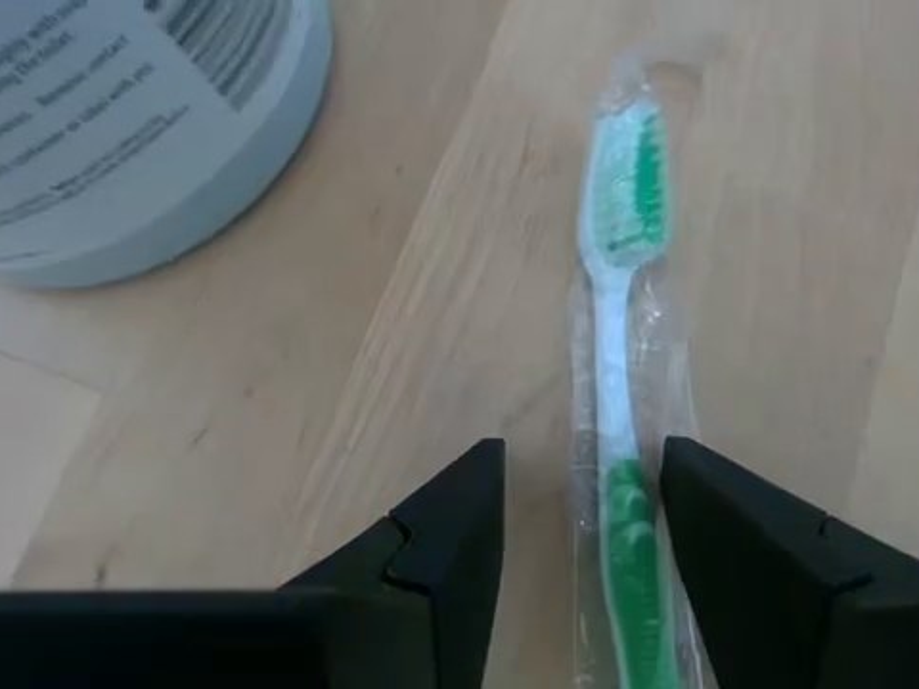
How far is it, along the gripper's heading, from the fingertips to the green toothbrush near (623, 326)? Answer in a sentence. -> I'd say 7 mm.
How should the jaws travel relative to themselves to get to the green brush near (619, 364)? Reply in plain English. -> 6 mm to the right, 17 mm up and 2 mm forward, gripper frame.
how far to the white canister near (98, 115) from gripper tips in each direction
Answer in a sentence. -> Travel 72 mm to the left, 57 mm up and 1 mm back.
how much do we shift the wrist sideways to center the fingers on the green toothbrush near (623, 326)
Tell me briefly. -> 7 mm to the right or so.
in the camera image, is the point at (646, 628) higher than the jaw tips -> No.
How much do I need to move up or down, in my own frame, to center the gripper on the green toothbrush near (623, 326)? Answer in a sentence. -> Shift 22 mm up to line up.
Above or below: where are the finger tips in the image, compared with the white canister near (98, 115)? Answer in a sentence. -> In the image, the finger tips are below the white canister near (98, 115).
